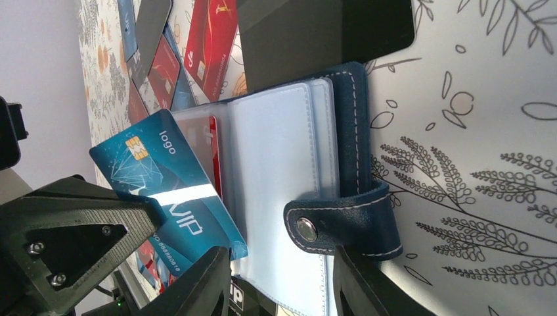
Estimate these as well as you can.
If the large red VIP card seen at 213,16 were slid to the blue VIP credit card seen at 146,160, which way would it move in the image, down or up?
down
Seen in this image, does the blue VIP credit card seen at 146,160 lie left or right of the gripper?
left
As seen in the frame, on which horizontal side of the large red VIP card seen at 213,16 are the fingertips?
right
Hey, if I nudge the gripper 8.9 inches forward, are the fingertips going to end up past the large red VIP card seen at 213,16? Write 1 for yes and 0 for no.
1
